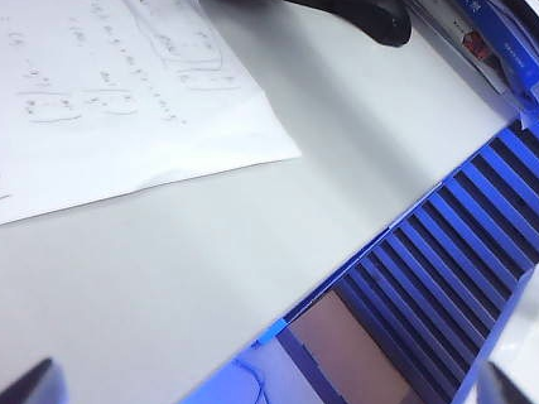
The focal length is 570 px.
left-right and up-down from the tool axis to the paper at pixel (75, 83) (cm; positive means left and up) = +14.5, -6.2
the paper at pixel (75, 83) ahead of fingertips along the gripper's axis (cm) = 25.9
